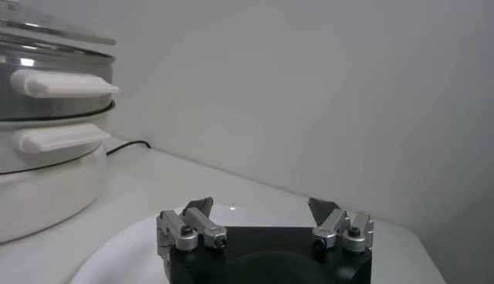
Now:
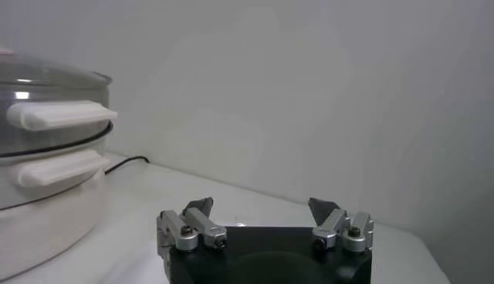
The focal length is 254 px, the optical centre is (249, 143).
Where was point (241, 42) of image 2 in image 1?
[247, 30]
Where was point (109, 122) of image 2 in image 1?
[111, 100]
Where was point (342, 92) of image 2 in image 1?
[345, 85]
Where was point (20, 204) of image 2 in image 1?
[19, 171]
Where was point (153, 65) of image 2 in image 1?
[159, 50]
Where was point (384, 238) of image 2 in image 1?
[379, 233]
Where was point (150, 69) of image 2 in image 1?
[155, 54]
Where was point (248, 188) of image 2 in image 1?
[247, 177]
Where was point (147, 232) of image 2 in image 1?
[144, 211]
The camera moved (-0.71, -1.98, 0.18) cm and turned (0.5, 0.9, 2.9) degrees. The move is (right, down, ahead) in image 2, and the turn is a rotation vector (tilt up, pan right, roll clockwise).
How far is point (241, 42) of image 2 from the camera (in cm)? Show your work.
Match in image 1: (247, 30)
Lens distortion: small
With the camera's turn undone = (247, 30) rotated by (-0.5, -0.9, -2.9) degrees = (237, 33)
Parallax in y = 33 - 42 = -9 px, too small to triangulate
Estimated depth ≈ 52.6 cm
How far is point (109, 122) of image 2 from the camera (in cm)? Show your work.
Match in image 1: (111, 100)
Lens distortion: small
With the camera's turn undone = (111, 100) rotated by (-0.5, -0.9, -2.9) degrees = (104, 109)
Parallax in y = 109 - 122 = -13 px
Pixels from centre = 109 - 143 = -34 px
Depth = (focal length × move down - pixels from centre × move ahead) / parallax = (254 × (-1.98) - (-34) × 0.18) / (-13) = (-502.92 - (-6.12)) / (-13) = -496.8 / (-13) = 38.2 cm
